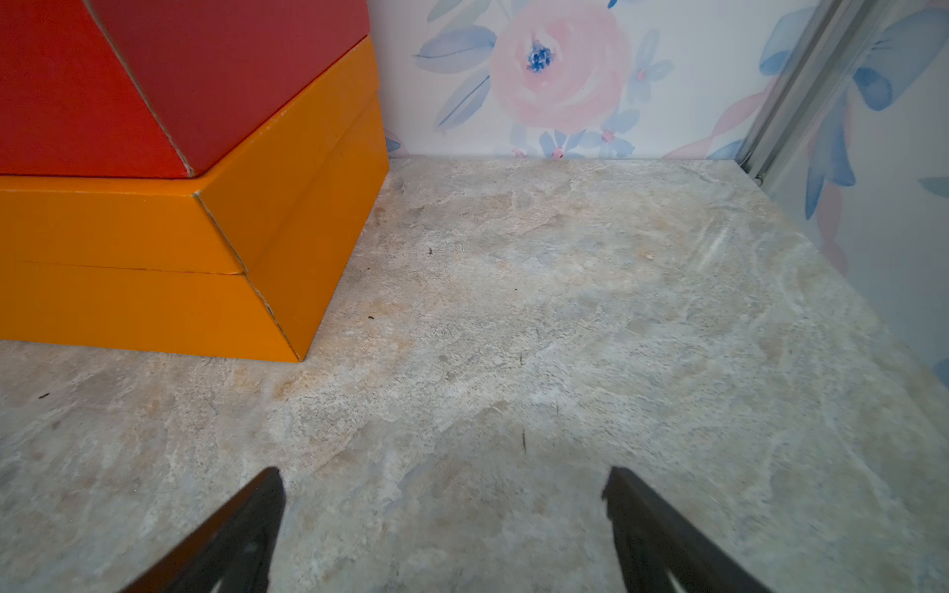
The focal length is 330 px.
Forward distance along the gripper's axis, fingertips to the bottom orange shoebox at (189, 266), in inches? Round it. 3 in
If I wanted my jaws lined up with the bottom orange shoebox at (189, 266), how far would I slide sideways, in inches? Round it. Left by 5 in
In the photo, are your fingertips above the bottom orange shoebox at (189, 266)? No
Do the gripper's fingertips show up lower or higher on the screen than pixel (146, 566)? Higher
